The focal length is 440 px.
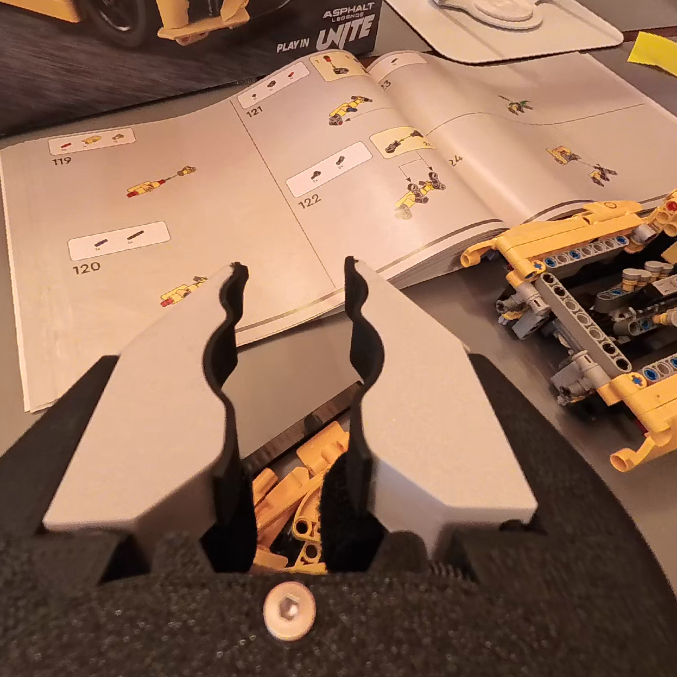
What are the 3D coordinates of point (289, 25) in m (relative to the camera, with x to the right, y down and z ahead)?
(-0.039, -0.241, 0.315)

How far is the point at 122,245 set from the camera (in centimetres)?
23.5

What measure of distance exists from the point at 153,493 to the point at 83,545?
0.011 metres

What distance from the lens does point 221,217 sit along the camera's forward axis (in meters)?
0.256

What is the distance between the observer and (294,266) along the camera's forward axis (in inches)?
9.55

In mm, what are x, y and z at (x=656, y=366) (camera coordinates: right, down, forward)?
(133, 10, 201)

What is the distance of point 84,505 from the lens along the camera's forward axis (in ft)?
0.208

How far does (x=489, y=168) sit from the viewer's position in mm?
282

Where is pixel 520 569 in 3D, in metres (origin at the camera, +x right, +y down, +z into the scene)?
(0.023, 0.030, 0.062)

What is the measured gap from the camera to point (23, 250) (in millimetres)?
223

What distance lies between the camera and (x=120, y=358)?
0.089 metres

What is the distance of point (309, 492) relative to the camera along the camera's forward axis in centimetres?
18.1

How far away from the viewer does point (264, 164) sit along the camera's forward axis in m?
0.274

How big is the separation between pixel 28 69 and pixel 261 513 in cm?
29.1
